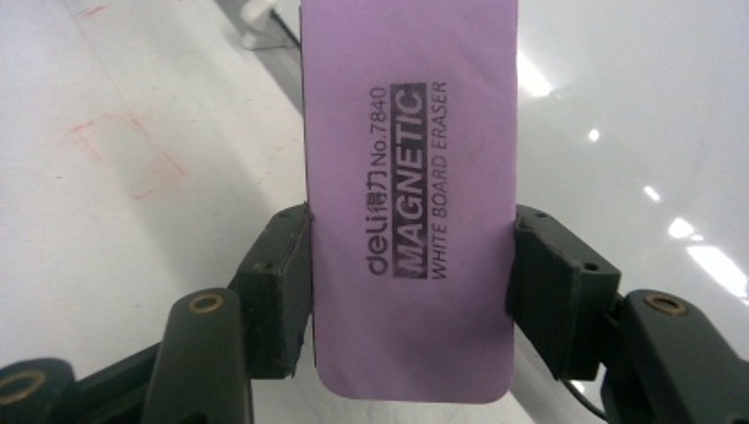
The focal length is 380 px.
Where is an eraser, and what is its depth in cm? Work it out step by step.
Position in the image: (412, 80)
Edges: (310, 201), (514, 201)
Size in the image = 514 - 310 = 204 px
Real size ≈ 4.6 cm
Depth = focal length * real size / size in the image = 380 * 4.6 / 204 = 8.6 cm
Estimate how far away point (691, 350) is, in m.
0.05
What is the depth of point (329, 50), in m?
0.08
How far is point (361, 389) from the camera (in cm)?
9.7
